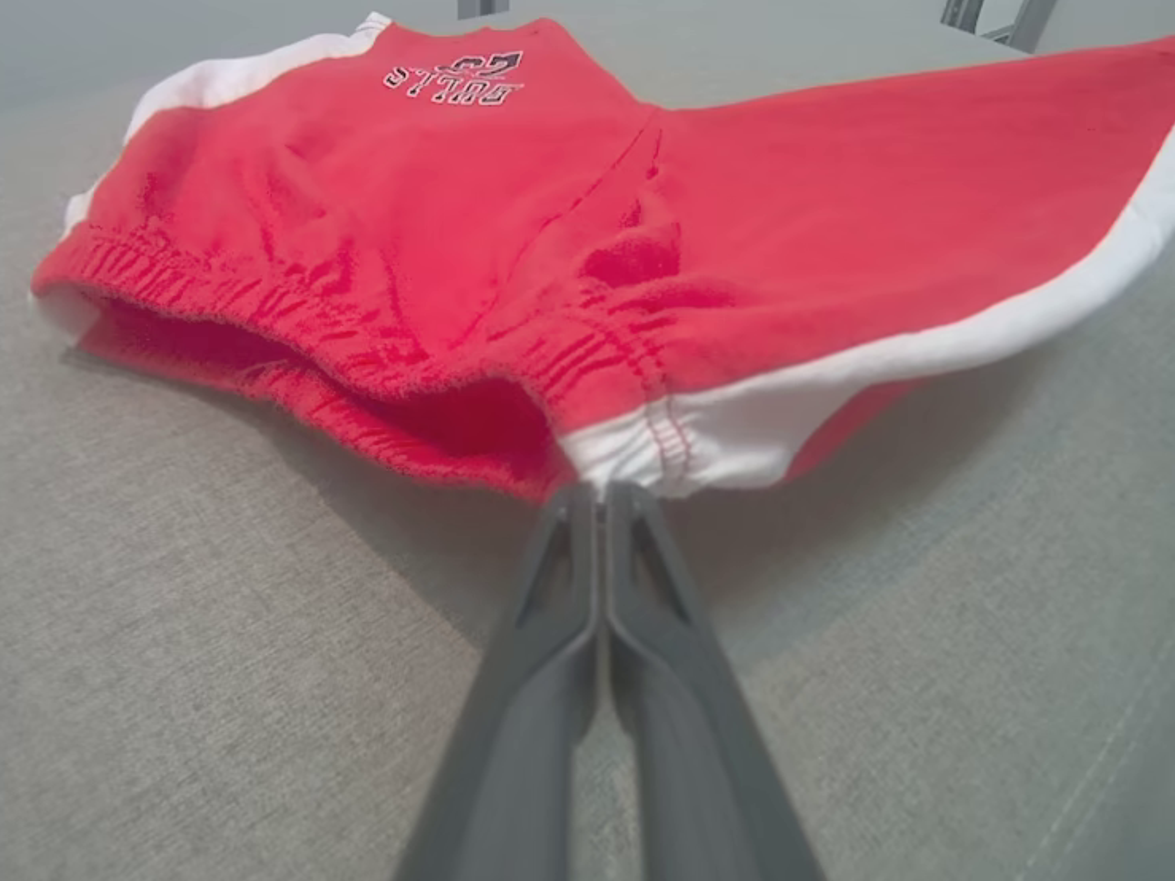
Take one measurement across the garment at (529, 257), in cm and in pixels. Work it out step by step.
True size ≈ 27.4 cm
Edge pixels: (52, 250), (1144, 268)
Size in the image = √((1144 − 52)² + (268 − 250)²) = 1092 px
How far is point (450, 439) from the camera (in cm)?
17.0
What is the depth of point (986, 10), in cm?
126.5
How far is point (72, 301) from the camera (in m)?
0.207
